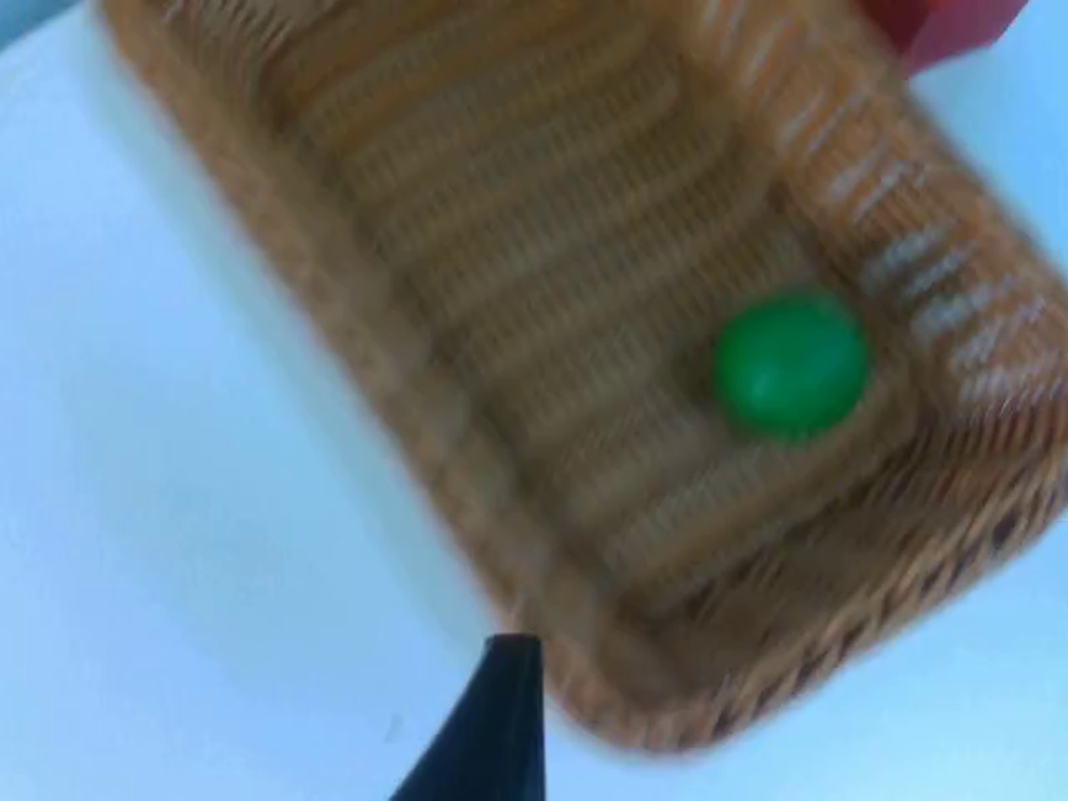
Prompt: How far back from the lens is the green ball? A rough figure will do.
Response: Maybe 33 centimeters.

Prompt: check: width of the green ball < 3 centimeters? Reply YES or NO.
Response: NO

Prompt: Which one is closer up, the basket or the red cube?
Response: It looks like the basket is nearer.

